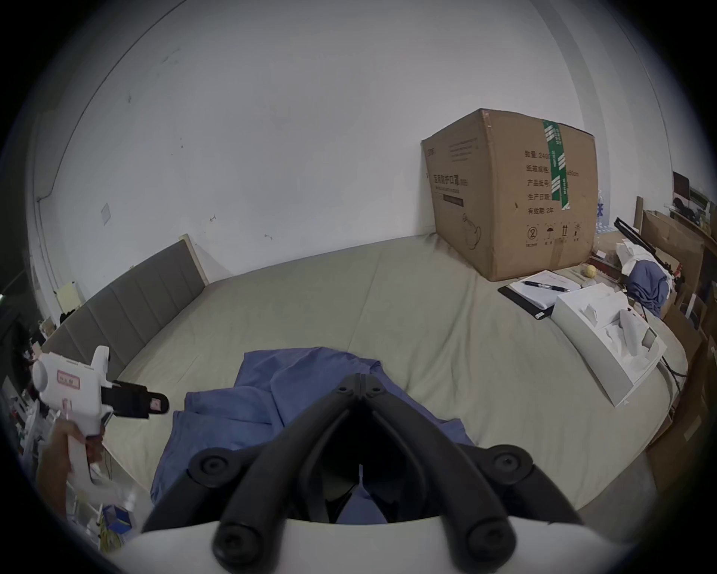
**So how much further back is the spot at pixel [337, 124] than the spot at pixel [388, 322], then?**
34.1cm

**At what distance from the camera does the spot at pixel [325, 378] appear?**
38.4cm

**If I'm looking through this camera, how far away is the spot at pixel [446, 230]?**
90.3cm

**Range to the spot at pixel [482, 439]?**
22.1cm

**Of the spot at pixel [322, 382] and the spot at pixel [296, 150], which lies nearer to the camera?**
the spot at pixel [322, 382]

